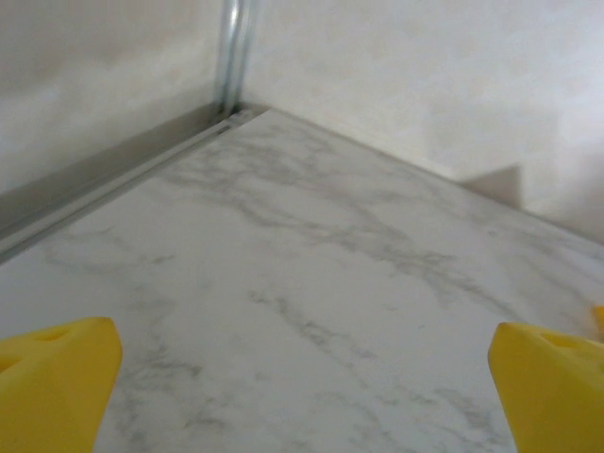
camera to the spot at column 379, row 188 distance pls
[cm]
44.0
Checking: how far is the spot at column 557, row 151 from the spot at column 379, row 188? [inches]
8.7
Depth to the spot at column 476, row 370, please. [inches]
10.3
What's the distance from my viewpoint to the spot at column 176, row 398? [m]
0.196
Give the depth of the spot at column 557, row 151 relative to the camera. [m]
0.441
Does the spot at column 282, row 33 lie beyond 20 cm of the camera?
yes
